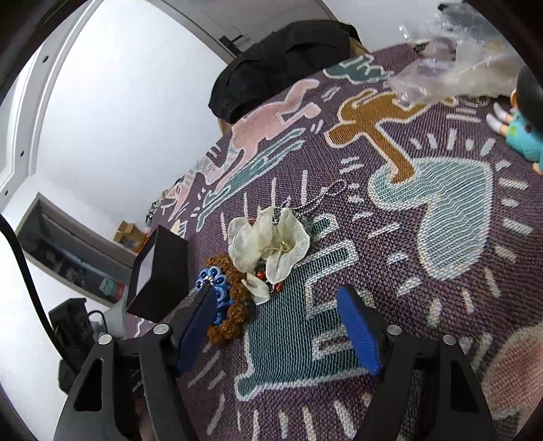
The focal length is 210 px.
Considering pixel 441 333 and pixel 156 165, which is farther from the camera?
pixel 156 165

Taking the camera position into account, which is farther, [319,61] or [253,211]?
[319,61]

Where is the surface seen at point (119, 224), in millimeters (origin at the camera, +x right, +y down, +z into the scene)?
(-1957, -117, 2102)

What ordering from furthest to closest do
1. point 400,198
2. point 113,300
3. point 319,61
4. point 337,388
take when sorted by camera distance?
point 113,300 > point 319,61 > point 400,198 > point 337,388

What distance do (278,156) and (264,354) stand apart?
0.807 feet

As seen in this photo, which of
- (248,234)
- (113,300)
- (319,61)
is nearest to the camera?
(248,234)

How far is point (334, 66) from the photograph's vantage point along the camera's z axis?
0.290 m

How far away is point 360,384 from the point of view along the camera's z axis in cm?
9.4

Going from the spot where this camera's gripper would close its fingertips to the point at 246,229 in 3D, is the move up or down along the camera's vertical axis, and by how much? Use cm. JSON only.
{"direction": "up", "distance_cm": 4.0}

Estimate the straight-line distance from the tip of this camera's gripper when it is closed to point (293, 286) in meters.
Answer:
0.040

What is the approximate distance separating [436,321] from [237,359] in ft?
0.518

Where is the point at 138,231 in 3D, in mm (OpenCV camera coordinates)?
(-1697, -31, 2211)

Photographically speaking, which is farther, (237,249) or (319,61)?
(319,61)

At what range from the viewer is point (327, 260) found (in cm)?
15.7

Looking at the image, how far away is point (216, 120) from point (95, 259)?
2467mm

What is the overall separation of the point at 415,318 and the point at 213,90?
74.2cm

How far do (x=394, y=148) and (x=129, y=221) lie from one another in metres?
2.701

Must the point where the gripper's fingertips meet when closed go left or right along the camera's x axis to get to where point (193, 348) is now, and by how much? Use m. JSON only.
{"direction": "left", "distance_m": 0.036}

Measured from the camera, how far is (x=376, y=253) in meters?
0.134

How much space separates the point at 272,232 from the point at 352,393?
5.42 inches

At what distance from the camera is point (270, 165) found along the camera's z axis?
0.282 metres

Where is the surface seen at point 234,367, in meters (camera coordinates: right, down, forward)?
(-0.036, 0.120, 0.156)

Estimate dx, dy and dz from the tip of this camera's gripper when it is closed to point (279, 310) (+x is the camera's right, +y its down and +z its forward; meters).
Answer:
(0.002, 0.026, 0.033)

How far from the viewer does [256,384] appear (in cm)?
13.4

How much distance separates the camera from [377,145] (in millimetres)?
179

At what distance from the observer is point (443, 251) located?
0.333 feet

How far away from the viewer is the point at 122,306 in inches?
47.19
